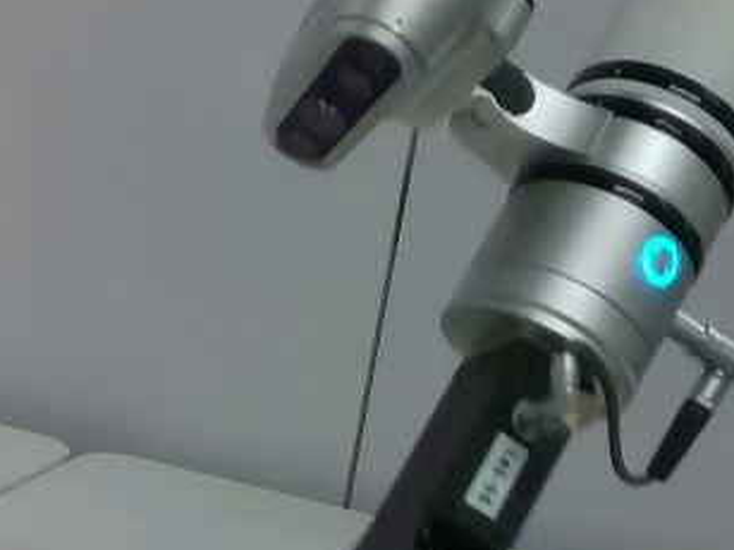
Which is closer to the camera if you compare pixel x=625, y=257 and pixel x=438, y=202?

pixel x=625, y=257

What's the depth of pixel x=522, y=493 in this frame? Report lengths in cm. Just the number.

39.4

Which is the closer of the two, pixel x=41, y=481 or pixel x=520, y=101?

pixel x=520, y=101

